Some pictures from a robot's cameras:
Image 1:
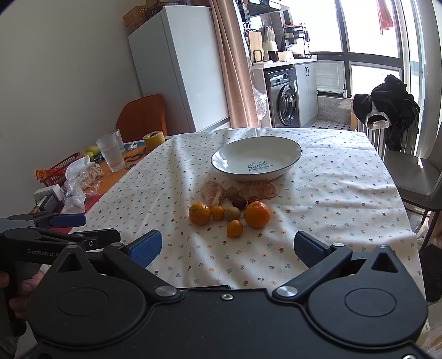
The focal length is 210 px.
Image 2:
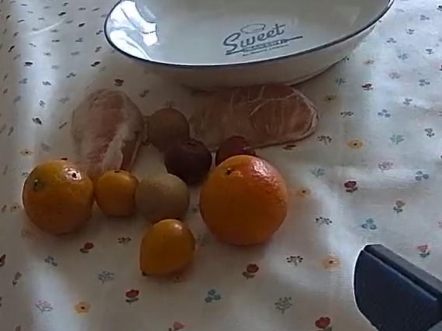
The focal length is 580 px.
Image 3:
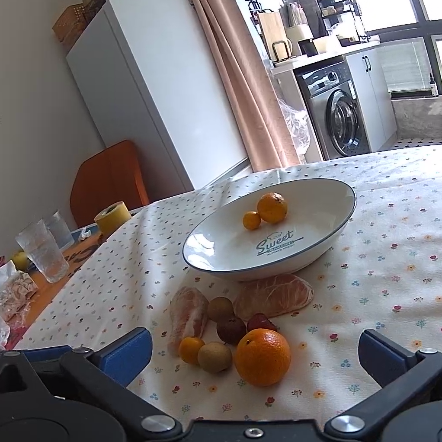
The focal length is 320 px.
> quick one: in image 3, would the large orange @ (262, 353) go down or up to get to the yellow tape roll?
up
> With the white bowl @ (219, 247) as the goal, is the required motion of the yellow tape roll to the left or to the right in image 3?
right
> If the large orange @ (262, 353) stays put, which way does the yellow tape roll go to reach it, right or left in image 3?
right
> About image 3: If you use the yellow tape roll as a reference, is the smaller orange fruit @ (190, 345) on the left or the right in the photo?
right
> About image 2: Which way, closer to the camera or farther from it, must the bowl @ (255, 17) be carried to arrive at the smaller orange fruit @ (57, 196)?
closer
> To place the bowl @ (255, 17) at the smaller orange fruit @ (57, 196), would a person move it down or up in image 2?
down
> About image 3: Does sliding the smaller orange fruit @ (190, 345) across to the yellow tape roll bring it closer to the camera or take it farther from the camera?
farther
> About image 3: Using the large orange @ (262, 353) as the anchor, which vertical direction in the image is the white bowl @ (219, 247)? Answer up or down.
up
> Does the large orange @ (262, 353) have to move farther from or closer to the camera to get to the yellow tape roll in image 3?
farther
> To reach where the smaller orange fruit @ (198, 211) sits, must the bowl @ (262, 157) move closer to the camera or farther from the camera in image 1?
closer
